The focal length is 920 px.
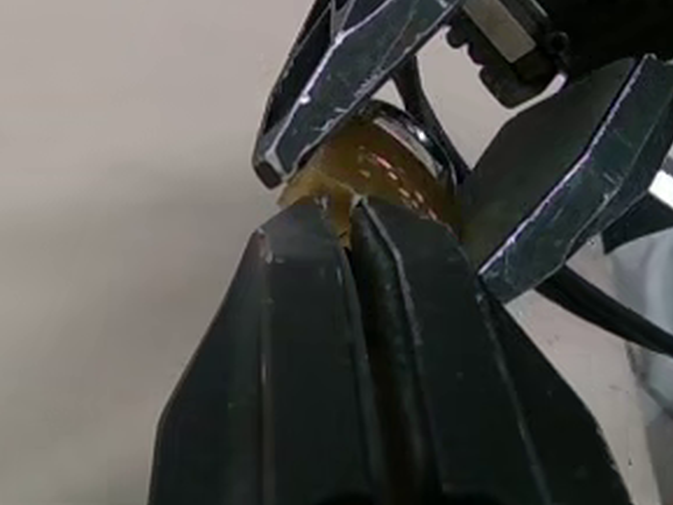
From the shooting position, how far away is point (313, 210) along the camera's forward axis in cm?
9.0

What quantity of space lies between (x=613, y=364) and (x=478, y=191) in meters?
0.255

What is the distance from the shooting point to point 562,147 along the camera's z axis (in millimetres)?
121

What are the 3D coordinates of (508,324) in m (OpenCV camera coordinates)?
(0.013, 0.006, 0.074)

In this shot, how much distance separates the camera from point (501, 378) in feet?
0.227

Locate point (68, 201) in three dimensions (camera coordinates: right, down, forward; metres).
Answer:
(-0.083, -0.016, 0.276)

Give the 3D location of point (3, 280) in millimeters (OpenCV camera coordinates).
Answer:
(-90, 8, 242)

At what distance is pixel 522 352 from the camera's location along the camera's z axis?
7.2 cm

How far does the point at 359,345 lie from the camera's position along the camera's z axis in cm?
7.1

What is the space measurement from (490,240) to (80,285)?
0.168 metres

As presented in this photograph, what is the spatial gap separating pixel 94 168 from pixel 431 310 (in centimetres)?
23.8

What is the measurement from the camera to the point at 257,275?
0.078 m

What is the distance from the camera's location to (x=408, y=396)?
6.7 centimetres

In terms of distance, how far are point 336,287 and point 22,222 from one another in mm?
206

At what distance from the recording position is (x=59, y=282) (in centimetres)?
25.1

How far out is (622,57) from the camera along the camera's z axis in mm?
133
